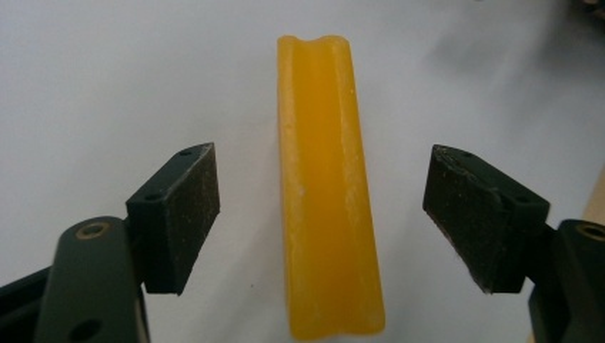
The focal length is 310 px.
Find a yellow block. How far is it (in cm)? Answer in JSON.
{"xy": [333, 275], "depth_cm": 9.5}
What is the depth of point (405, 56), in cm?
20.2
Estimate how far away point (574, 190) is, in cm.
18.4
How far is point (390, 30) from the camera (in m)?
0.207
